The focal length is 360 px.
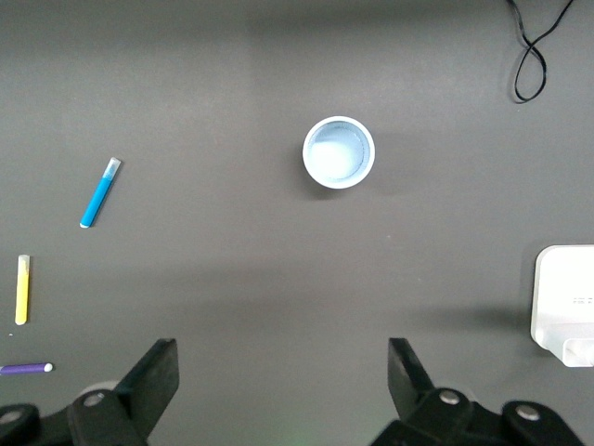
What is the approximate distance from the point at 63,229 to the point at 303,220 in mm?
418

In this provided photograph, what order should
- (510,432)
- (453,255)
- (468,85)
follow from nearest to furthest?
(510,432)
(468,85)
(453,255)

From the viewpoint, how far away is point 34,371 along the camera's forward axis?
67.1 centimetres

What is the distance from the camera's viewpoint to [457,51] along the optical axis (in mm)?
510

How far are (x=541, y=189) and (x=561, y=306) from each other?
0.185 metres

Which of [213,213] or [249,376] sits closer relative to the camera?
[213,213]

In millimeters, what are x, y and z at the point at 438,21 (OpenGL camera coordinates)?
(197, 287, -505)

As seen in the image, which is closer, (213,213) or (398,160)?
(398,160)

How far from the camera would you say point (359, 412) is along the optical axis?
636mm

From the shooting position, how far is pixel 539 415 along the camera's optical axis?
93mm

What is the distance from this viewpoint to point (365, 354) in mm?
613

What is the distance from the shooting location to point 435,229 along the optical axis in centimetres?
56.1

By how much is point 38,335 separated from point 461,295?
2.500ft

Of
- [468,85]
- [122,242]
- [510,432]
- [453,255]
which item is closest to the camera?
[510,432]

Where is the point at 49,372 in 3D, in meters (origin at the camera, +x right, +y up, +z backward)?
(-0.477, -0.282, -0.680)

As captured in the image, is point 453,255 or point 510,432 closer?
point 510,432

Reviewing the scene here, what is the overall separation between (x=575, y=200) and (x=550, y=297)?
15.3cm

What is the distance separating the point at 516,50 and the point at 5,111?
79.9cm

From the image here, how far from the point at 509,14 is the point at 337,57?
242mm

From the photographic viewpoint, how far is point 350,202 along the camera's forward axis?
565 mm

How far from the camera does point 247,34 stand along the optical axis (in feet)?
1.742

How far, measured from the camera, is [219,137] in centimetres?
56.4

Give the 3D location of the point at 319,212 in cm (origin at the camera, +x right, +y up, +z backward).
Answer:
(3.2, 1.9, -57.2)
